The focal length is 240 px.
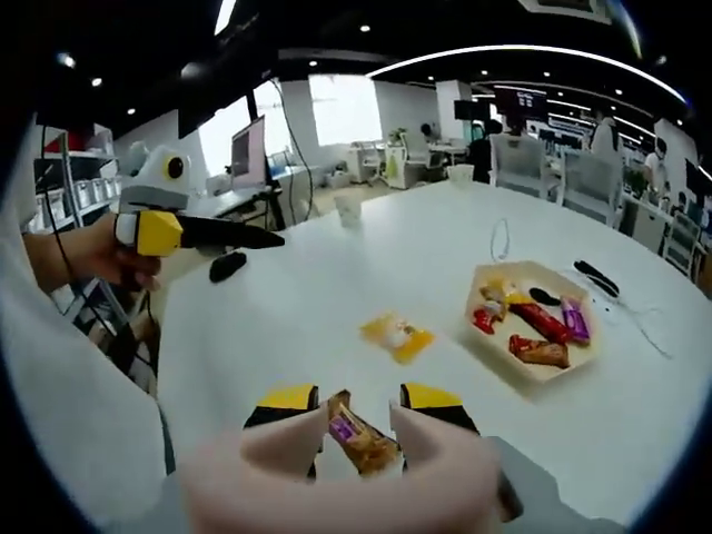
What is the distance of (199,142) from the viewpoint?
9.344 feet

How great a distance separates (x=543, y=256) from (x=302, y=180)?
6.551 feet

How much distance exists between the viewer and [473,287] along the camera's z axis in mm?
275

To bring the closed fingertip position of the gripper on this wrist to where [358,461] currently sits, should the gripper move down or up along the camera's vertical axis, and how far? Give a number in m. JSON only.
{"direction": "down", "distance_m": 0.091}

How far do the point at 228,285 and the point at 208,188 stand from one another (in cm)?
229.4

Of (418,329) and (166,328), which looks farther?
(166,328)

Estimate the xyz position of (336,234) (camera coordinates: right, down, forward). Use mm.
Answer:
(-51, -98, 541)

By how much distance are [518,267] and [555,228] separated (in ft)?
1.121

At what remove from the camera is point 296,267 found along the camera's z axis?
0.433 m

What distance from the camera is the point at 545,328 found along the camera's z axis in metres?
0.211

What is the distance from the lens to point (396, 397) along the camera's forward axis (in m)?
0.201

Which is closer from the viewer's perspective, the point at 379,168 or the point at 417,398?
the point at 417,398

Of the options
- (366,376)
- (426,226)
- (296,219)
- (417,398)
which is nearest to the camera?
(417,398)

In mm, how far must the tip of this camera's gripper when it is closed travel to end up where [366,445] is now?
79

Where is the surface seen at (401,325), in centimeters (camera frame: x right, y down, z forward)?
(4.7, 5.4, 25.5)

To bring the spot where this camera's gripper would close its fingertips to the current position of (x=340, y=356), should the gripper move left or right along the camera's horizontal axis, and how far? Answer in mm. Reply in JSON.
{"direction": "left", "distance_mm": 31}

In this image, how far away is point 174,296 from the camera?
0.407 m

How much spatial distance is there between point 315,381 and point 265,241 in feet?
0.506

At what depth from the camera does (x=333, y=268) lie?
1.354 feet

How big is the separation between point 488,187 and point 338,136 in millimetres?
4502

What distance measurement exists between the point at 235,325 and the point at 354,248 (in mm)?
267

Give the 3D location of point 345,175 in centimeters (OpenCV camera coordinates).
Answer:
(-25.8, -200.4, 436.7)

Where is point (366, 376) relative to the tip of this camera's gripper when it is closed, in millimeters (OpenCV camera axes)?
(-3, 48, 99)

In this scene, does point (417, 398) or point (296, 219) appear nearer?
point (417, 398)

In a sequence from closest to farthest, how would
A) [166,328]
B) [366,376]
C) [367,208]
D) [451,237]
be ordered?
1. [366,376]
2. [166,328]
3. [451,237]
4. [367,208]

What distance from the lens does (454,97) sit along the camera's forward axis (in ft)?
13.293

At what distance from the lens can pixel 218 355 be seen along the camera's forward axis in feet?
0.870
